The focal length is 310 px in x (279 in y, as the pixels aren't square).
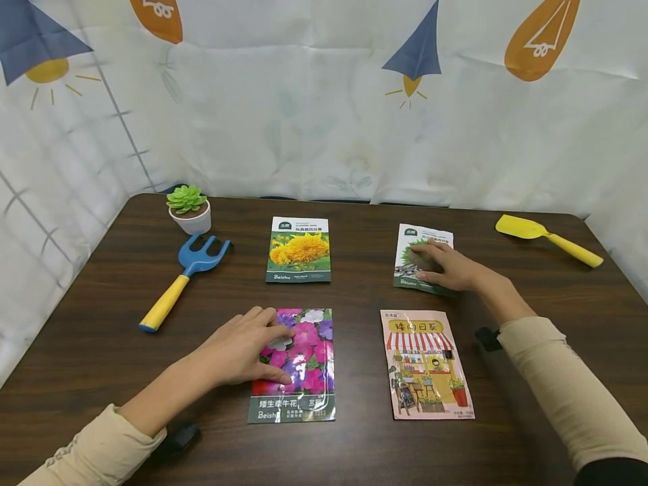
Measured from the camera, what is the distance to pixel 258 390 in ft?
1.392

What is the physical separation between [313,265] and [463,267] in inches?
9.95

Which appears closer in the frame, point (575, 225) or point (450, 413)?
point (450, 413)

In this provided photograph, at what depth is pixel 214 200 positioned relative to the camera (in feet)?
2.353

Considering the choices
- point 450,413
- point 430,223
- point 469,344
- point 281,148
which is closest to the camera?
point 450,413

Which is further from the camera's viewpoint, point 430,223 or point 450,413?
point 430,223

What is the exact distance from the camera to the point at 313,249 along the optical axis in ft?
1.957

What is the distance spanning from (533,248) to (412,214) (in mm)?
265

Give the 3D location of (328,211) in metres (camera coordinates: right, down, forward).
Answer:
(0.009, -0.076, 0.670)

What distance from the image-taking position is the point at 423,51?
44.0 centimetres

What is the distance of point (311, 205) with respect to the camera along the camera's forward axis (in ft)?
2.247

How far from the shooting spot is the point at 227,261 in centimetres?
57.7

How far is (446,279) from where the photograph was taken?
508 millimetres

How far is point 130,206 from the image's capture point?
64.8 centimetres

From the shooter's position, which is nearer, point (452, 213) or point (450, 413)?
point (450, 413)

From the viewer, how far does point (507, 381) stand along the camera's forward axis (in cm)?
44.5

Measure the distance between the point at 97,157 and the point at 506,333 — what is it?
2.350 ft

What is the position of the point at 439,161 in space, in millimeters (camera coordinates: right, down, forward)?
(237, -186, 632)

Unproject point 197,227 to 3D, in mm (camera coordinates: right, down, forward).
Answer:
(-232, -31, 583)

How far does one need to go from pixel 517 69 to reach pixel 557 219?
0.439 metres

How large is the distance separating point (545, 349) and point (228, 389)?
1.325ft

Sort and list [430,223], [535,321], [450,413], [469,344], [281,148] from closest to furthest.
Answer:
[535,321] < [450,413] < [469,344] < [281,148] < [430,223]

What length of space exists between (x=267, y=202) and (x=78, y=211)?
328 millimetres
